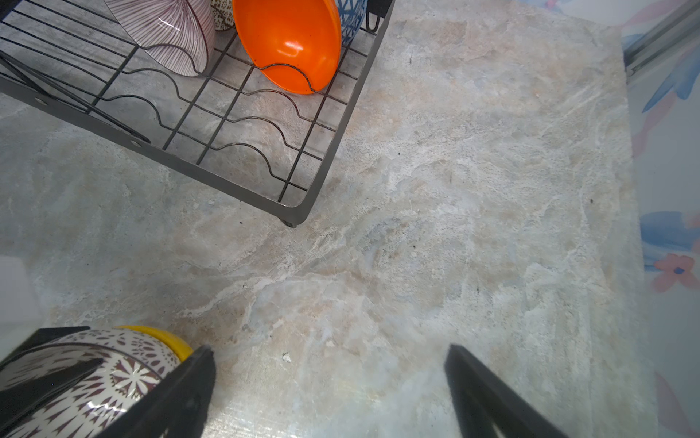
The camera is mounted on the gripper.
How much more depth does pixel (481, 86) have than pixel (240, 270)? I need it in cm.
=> 7.7 centimeters
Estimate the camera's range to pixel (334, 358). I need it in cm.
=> 23.5 centimeters
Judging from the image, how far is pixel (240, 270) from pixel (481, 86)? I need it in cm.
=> 37.1 centimeters
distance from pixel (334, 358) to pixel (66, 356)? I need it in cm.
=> 19.2 centimeters
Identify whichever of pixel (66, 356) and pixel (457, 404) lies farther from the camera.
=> pixel (66, 356)
